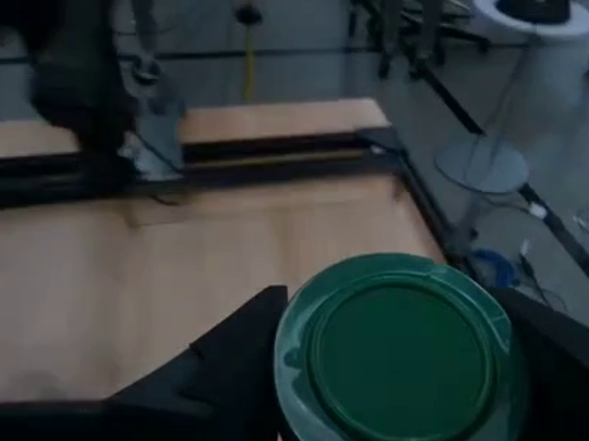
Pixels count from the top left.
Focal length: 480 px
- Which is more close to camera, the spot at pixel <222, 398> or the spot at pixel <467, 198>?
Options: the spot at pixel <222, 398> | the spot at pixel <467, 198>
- the spot at pixel <222, 398>
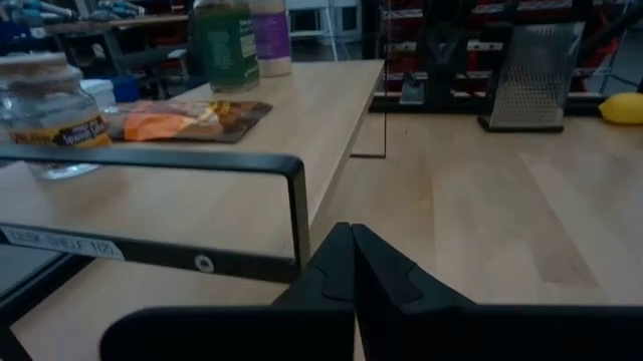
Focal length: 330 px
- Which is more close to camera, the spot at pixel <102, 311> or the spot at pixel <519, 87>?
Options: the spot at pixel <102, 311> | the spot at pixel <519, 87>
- the spot at pixel <102, 311>
